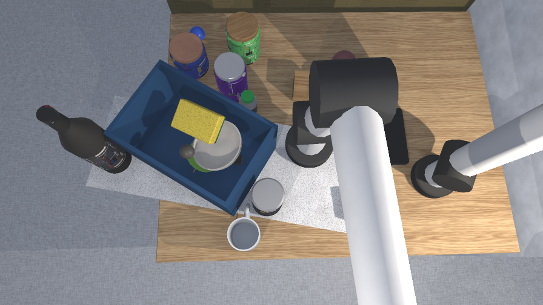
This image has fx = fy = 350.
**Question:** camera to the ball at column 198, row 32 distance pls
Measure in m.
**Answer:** 0.945

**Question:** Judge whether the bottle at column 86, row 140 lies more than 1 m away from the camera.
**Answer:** No.

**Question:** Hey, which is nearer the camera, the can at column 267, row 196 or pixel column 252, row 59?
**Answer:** can at column 267, row 196

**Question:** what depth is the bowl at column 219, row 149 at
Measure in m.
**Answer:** 0.801

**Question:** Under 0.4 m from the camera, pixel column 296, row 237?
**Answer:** No.

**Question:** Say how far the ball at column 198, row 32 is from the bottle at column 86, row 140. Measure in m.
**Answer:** 0.428

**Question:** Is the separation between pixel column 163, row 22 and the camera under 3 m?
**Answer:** Yes.

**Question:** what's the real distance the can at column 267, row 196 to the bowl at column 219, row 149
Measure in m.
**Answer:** 0.155

